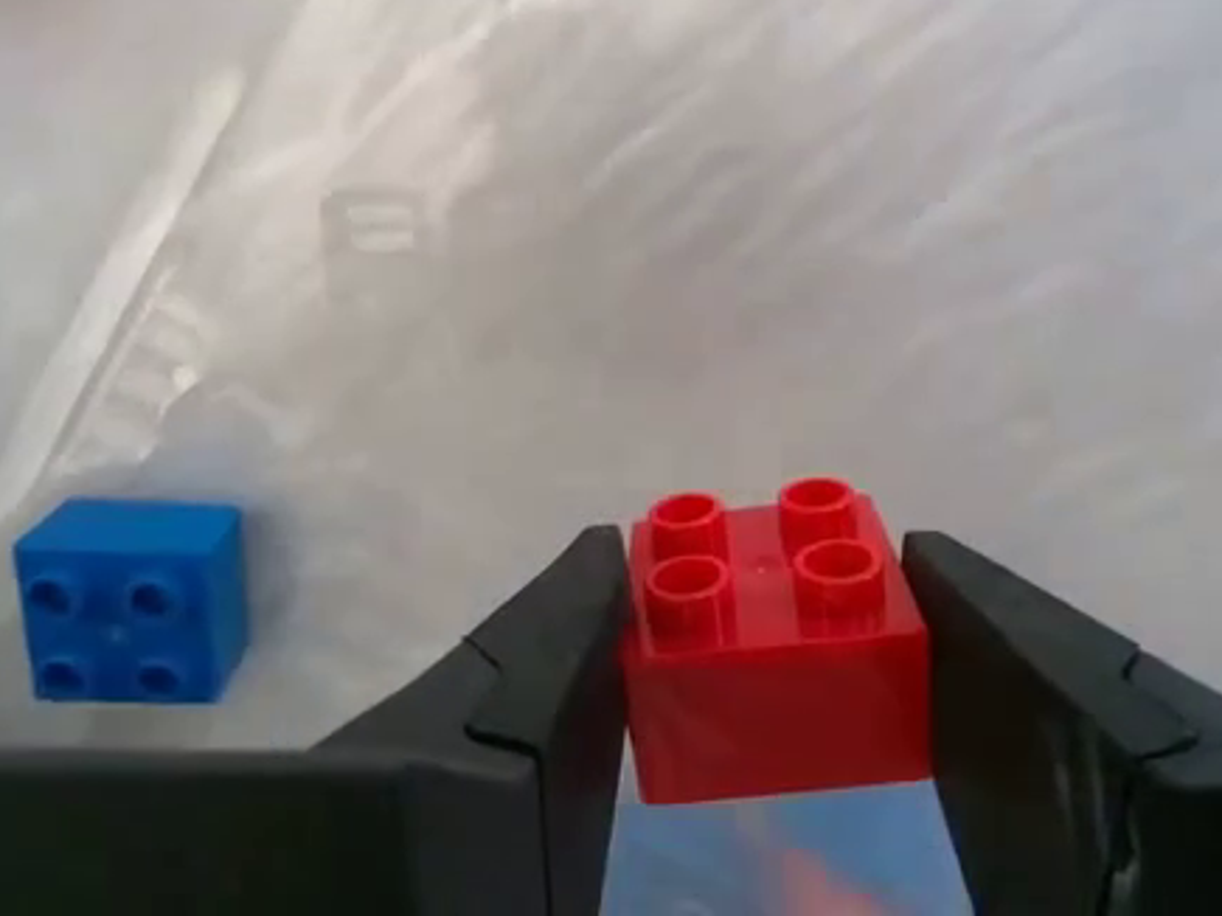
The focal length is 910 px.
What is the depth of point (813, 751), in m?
0.089
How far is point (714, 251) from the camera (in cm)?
16.7
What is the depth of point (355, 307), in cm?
16.4
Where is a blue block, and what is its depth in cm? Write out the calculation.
Pixel: (130, 574)
Opposite edges: (130, 501), (130, 701)
Size in the image = 701 − 501 = 200 px
True size ≈ 3.5 cm
Depth = focal length × true size / size in the image = 910 × 3.5 / 200 = 15.9 cm
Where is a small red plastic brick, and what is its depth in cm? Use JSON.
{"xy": [773, 647], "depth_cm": 8.6}
